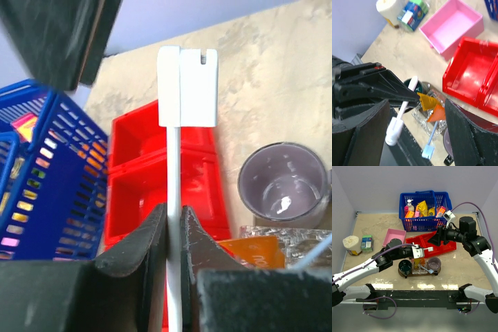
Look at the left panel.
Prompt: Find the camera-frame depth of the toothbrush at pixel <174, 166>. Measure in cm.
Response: 10.9 centimetres

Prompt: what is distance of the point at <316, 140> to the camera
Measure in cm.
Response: 37.6 centimetres

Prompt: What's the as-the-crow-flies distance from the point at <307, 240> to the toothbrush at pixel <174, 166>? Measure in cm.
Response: 19.4 centimetres

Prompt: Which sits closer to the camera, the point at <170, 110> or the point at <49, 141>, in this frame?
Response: the point at <170, 110>

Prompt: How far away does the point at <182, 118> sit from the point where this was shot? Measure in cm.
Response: 9.7 centimetres

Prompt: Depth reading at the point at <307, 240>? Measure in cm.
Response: 23.8 centimetres

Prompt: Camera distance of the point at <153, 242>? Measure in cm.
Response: 9.4 centimetres

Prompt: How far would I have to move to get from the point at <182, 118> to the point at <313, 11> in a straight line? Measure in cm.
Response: 54.2 centimetres

